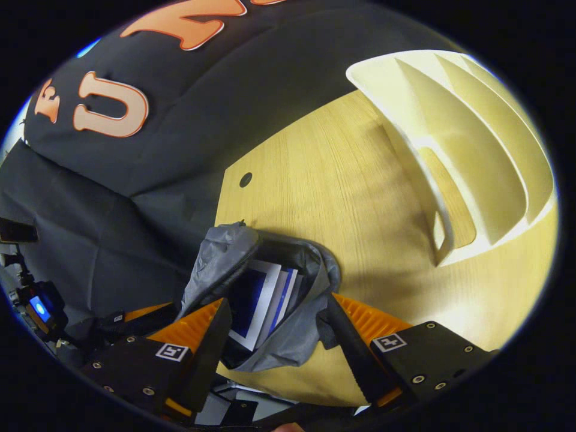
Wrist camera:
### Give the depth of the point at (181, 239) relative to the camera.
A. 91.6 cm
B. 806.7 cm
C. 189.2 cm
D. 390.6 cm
A

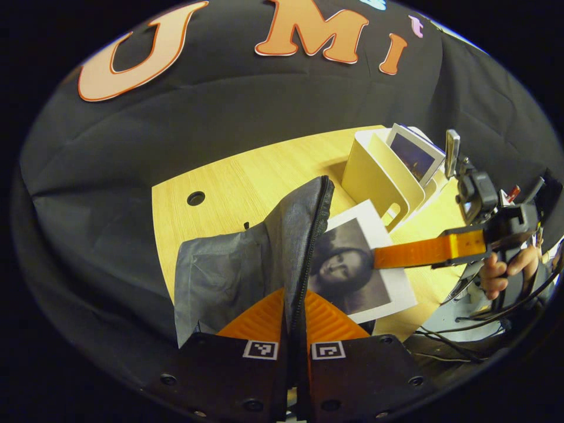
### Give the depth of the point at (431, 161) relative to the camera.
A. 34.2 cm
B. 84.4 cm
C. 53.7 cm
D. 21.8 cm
A

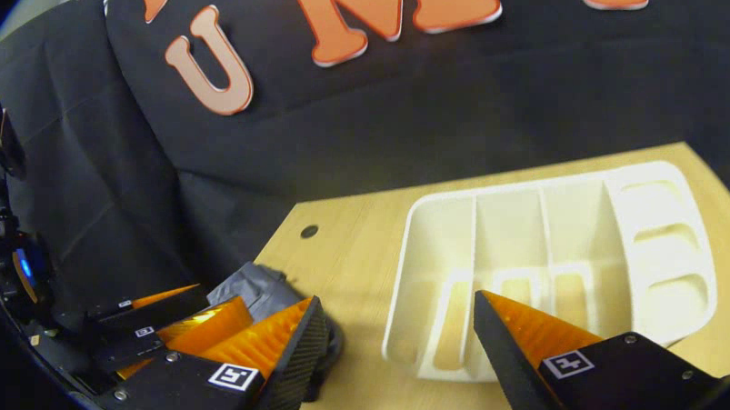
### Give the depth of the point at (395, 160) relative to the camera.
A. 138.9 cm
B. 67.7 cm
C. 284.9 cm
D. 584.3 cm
B

